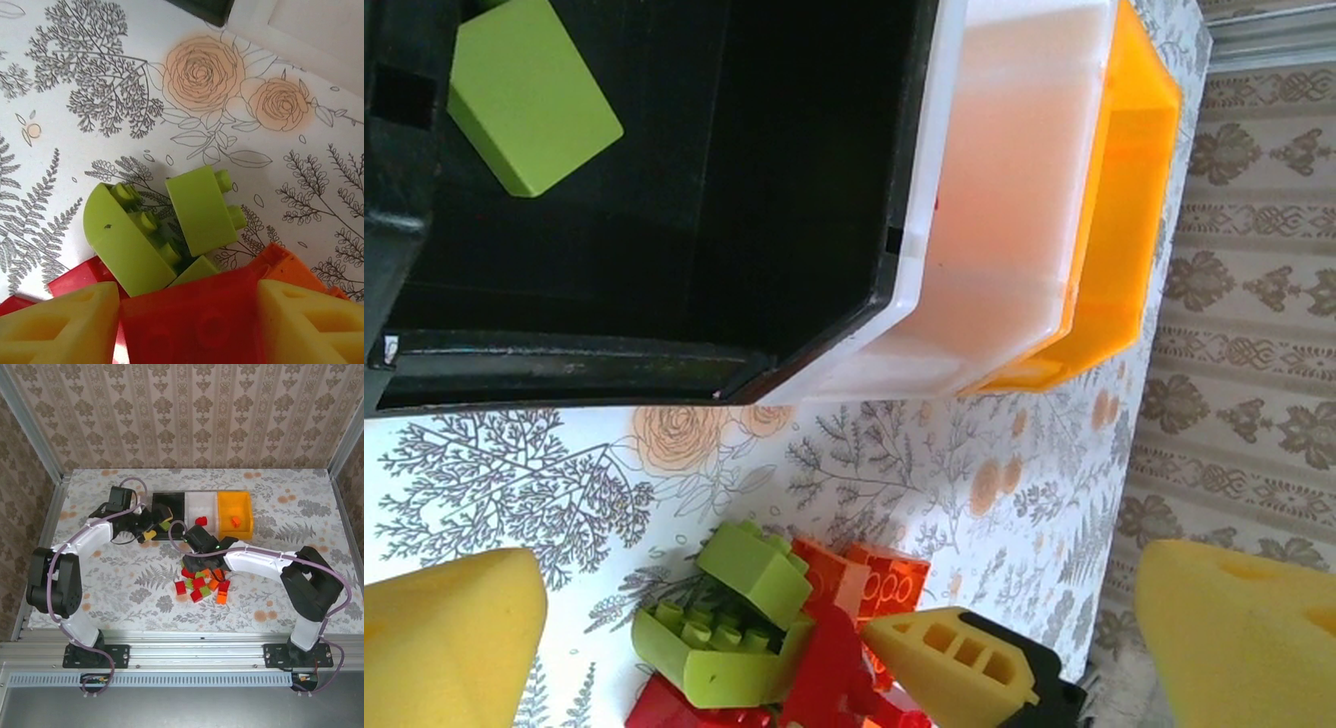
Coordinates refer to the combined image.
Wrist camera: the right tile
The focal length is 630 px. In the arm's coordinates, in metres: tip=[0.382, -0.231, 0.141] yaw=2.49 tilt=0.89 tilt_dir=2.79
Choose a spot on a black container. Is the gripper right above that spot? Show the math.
Black container: at (708, 150)
Where the gripper would land: (497, 410)
Error right in the picture ≈ 0.072 m
Error up in the picture ≈ 0.072 m
Picture right, in the arm's axes = (cos(yaw), sin(yaw)) = (cos(2.49), sin(2.49)) = (-0.795, 0.606)
Picture up, in the arm's axes = (-sin(yaw), cos(yaw)) = (-0.606, -0.795)
Move = error right * picture right + error up * picture up = 0.072 * (-0.795, 0.606) + 0.072 * (-0.606, -0.795) = (-0.101, -0.014) m
Target = tip + move = (0.382, -0.231) + (-0.101, -0.014) = (0.281, -0.245) m
Distance to move = sqrt((-0.101)^2 + (-0.014)^2) = 0.102 m
Lined up (within 0.02 m)? 0.102 >= 0.02, so no
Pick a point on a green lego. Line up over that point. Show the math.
Green lego: at (530, 93)
Where the gripper would land: (497, 410)
Error right in the picture ≈ 0.008 m
Error up in the picture ≈ 0.082 m
Picture right, in the arm's axes = (cos(yaw), sin(yaw)) = (cos(2.49), sin(2.49)) = (-0.795, 0.606)
Picture up, in the arm's axes = (-sin(yaw), cos(yaw)) = (-0.606, -0.795)
Move = error right * picture right + error up * picture up = 0.008 * (-0.795, 0.606) + 0.082 * (-0.606, -0.795) = (-0.056, -0.060) m
Target = tip + move = (0.382, -0.231) + (-0.056, -0.060) = (0.326, -0.291) m
Distance to move = sqrt((-0.056)^2 + (-0.060)^2) = 0.082 m
Lined up before the move (within 0.02 m)? 0.082 >= 0.02, so no
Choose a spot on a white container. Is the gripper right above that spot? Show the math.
White container: at (1015, 166)
Where the gripper would land: (497, 410)
Error right in the picture ≈ 0.197 m
Error up in the picture ≈ 0.068 m
Picture right, in the arm's axes = (cos(yaw), sin(yaw)) = (cos(2.49), sin(2.49)) = (-0.795, 0.606)
Picture up, in the arm's axes = (-sin(yaw), cos(yaw)) = (-0.606, -0.795)
Move = error right * picture right + error up * picture up = 0.197 * (-0.795, 0.606) + 0.068 * (-0.606, -0.795) = (-0.198, 0.065) m
Target = tip + move = (0.382, -0.231) + (-0.198, 0.065) = (0.184, -0.166) m
Distance to move = sqrt((-0.198)^2 + 0.065^2) = 0.208 m
Lined up (within 0.02 m)? 0.208 >= 0.02, so no
